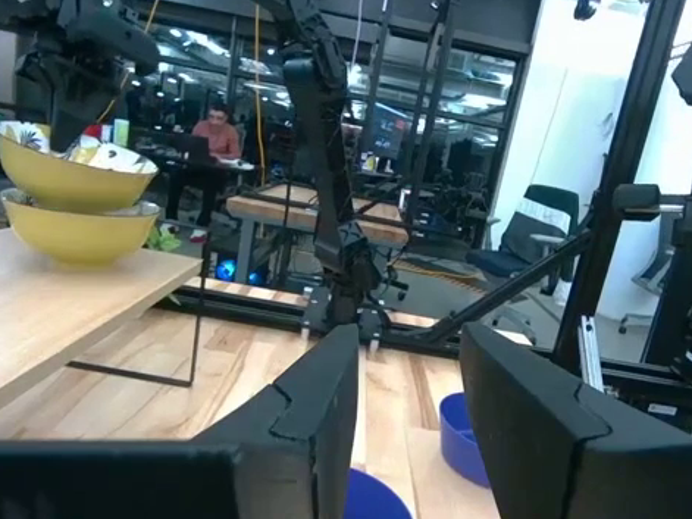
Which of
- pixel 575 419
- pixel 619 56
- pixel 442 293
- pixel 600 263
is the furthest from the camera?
pixel 619 56

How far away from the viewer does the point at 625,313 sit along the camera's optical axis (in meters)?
3.607

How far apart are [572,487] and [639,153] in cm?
74.6

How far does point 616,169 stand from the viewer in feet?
2.213

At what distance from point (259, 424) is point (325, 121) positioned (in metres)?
0.580

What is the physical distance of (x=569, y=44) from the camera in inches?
150.82

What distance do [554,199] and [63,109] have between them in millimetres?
3683

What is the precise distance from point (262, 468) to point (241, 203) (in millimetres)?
2310

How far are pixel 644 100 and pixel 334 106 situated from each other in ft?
1.425

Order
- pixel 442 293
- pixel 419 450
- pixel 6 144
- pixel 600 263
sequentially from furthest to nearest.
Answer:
pixel 442 293
pixel 600 263
pixel 419 450
pixel 6 144

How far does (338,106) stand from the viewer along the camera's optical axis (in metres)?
0.610

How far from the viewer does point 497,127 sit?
3.959 metres

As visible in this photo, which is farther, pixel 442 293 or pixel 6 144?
pixel 442 293

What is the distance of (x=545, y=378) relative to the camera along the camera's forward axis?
0.246ft

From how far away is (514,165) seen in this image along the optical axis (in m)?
3.896

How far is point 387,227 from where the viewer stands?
7.215ft

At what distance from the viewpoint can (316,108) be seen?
597mm

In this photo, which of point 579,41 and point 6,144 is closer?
point 6,144

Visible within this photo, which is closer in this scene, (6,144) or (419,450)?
(6,144)

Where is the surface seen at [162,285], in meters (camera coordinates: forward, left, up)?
(0.420, 0.158, -0.023)

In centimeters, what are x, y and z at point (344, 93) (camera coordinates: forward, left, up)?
(60.6, 0.1, 21.0)

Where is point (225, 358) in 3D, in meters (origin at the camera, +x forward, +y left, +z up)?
(0.646, 0.161, -0.132)

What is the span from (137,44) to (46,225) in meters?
0.173
